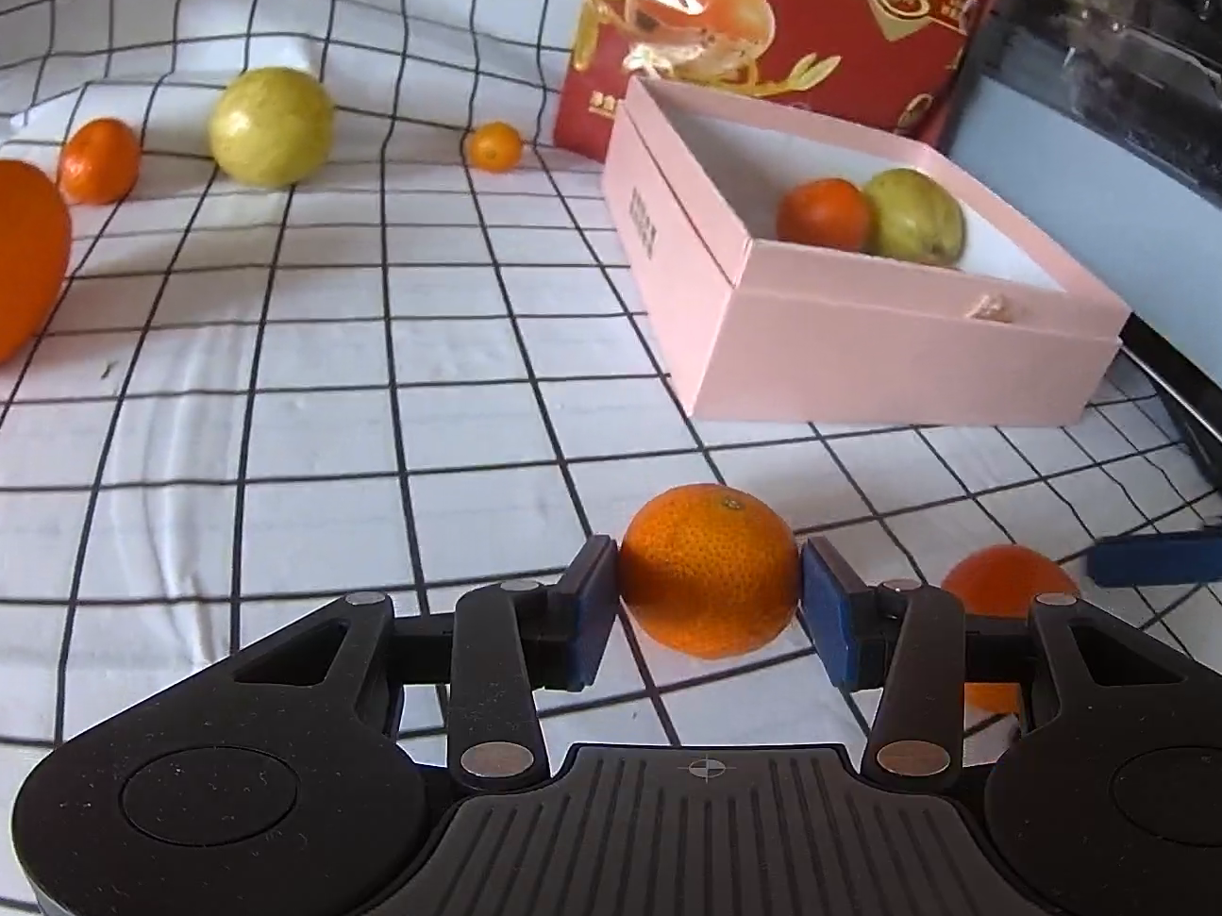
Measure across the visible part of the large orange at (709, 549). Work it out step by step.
Real size ≈ 3.6 cm
Opposite edges: (709, 484), (709, 658)
Size in pixels = 658 - 484 = 174 px
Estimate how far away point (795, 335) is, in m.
0.229
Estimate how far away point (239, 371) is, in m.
0.196
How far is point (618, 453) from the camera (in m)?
0.219
